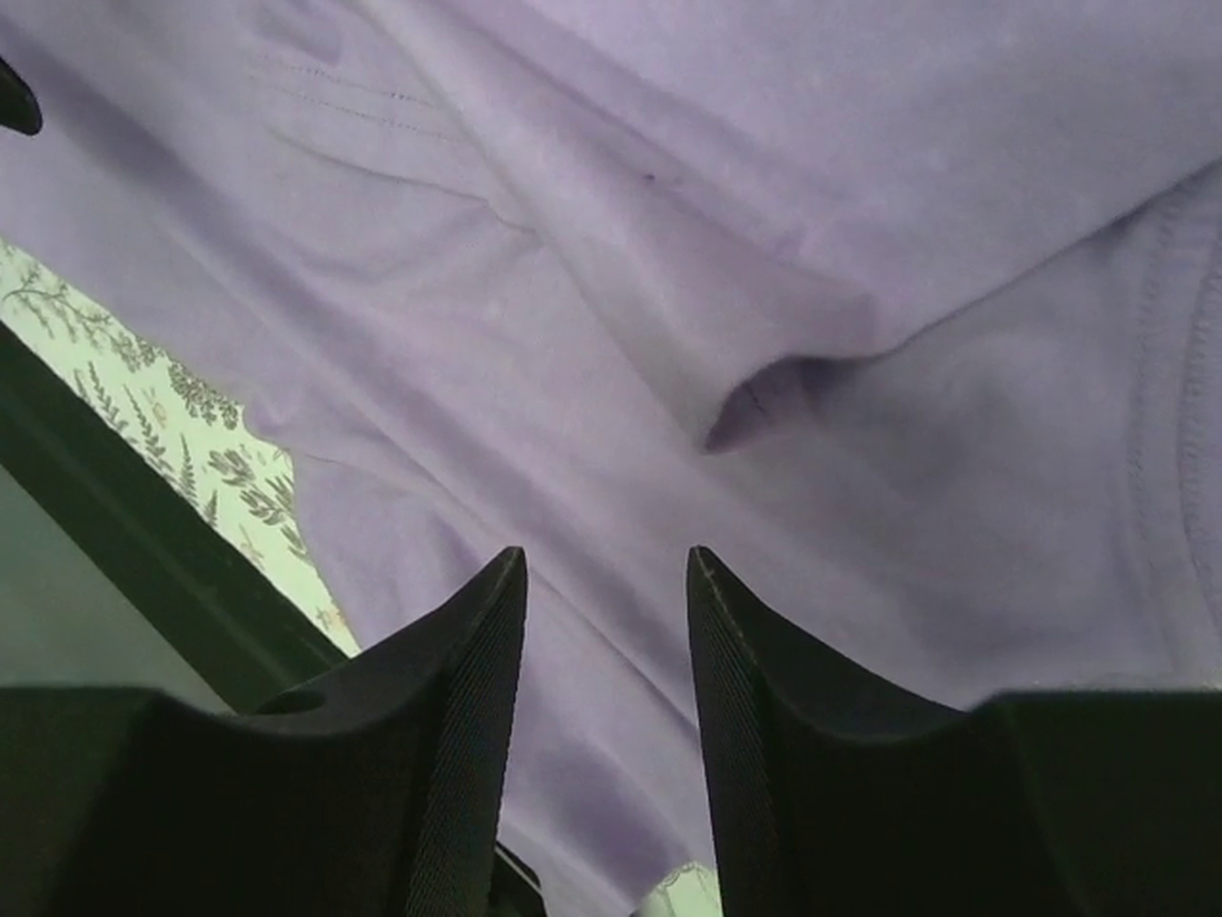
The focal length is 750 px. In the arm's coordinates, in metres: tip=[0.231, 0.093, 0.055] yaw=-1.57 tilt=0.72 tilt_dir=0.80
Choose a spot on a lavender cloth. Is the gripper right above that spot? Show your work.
Lavender cloth: at (499, 256)
Spot straight below the gripper: (706, 484)
Offset right in the image ≈ -0.062 m
Offset up in the image ≈ 0.051 m
Image right, in the arm's axes = (cos(yaw), sin(yaw)) = (cos(-1.57), sin(-1.57)) = (0.001, -1.000)
Image up, in the arm's axes = (-sin(yaw), cos(yaw)) = (1.000, 0.001)
Move = offset right × image right + offset up × image up = -0.062 × (0.001, -1.000) + 0.051 × (1.000, 0.001) = (0.051, 0.062) m
Target = tip + move = (0.231, 0.093) + (0.051, 0.062) = (0.282, 0.155) m
Distance to move = √(0.051² + 0.062²) = 0.080 m
Lined up (within 0.02 m)? 0.080 ≥ 0.02, so no
